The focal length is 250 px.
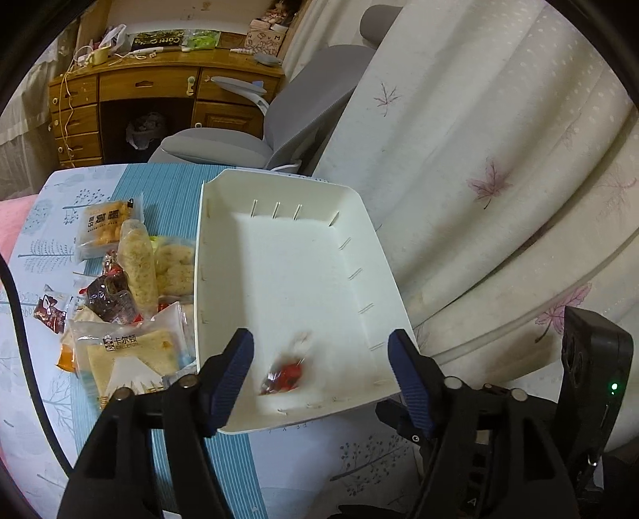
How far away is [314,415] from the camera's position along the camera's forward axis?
0.669ft

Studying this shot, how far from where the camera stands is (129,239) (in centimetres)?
18.3

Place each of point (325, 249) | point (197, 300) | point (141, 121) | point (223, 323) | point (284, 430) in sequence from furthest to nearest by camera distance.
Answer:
point (141, 121)
point (325, 249)
point (223, 323)
point (284, 430)
point (197, 300)

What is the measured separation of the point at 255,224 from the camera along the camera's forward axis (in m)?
0.381

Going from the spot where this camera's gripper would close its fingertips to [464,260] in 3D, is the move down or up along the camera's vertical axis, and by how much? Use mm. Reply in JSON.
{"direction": "up", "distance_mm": 47}

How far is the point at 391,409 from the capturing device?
0.136 metres

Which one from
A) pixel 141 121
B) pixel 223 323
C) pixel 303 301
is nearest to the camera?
pixel 223 323

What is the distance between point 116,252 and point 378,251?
35.7 centimetres

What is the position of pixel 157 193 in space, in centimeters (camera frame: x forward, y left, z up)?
(33.7, 27.0, 13.1)

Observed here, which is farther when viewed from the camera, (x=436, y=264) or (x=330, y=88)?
(x=330, y=88)

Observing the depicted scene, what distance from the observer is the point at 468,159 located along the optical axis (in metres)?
0.223

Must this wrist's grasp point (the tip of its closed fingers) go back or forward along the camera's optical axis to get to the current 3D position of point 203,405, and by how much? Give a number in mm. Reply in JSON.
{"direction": "back", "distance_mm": 65}

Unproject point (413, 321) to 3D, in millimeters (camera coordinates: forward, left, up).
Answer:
(304, -126, -66)

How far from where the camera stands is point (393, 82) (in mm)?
302

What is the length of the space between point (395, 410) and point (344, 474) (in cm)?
19.8

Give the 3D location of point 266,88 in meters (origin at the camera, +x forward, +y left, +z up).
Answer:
(0.783, 0.210, 0.745)

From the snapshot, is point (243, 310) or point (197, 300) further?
point (243, 310)

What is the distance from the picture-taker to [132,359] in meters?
0.180

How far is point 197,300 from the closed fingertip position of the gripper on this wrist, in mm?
128

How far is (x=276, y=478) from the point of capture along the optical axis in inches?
8.10

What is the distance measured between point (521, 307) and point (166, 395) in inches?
10.35

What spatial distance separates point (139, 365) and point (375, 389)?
0.292 meters

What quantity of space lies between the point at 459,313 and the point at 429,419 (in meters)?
0.222

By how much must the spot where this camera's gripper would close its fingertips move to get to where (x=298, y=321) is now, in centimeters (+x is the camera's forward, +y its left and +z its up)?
(19.7, 2.5, -3.3)

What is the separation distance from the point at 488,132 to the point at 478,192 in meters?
0.075

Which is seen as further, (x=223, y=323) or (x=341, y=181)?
(x=341, y=181)

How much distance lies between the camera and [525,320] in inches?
6.47
